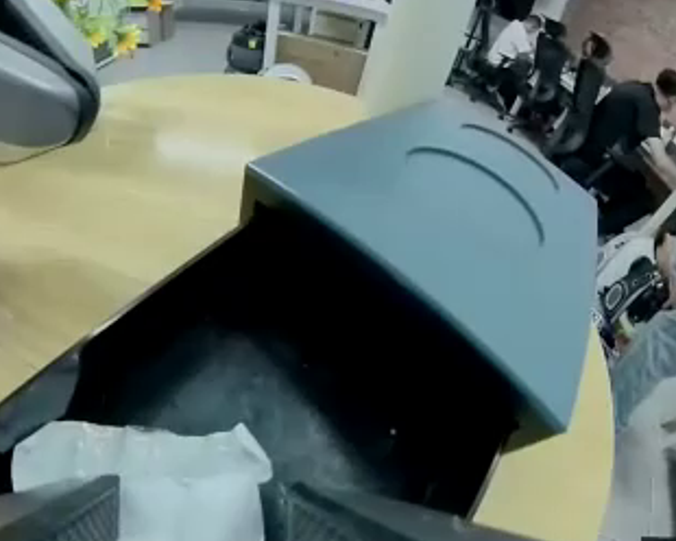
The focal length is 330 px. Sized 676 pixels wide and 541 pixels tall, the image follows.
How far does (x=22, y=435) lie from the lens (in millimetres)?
74

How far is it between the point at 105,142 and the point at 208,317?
213 millimetres

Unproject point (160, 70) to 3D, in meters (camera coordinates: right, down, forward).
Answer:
(-1.311, -1.737, 2.311)

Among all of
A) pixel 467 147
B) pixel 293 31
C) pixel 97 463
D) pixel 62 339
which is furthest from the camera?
pixel 293 31

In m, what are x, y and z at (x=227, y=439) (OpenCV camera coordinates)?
(-0.038, 0.065, 0.111)

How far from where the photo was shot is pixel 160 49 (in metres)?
2.694

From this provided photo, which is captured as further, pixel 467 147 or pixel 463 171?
pixel 467 147

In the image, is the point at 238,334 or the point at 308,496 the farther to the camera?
the point at 238,334

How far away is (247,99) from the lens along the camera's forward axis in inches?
13.76

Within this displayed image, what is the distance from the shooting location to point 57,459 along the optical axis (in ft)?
0.262

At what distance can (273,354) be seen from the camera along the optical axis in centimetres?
15.0

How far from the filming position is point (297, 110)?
1.170 feet

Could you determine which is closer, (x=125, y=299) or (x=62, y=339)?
(x=62, y=339)

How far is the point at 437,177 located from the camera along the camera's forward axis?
0.587 feet

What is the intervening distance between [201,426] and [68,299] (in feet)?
0.338

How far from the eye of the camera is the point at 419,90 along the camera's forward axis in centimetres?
28.1

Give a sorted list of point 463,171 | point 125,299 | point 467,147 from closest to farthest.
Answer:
point 125,299, point 463,171, point 467,147

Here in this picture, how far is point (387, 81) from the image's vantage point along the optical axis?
0.946 ft

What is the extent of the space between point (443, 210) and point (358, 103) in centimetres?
31.3

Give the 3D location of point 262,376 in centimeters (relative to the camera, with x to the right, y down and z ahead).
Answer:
(-3.2, 4.7, 14.1)

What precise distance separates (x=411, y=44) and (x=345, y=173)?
0.606 feet

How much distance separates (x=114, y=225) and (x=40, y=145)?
0.372ft

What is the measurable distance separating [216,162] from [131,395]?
7.85 inches
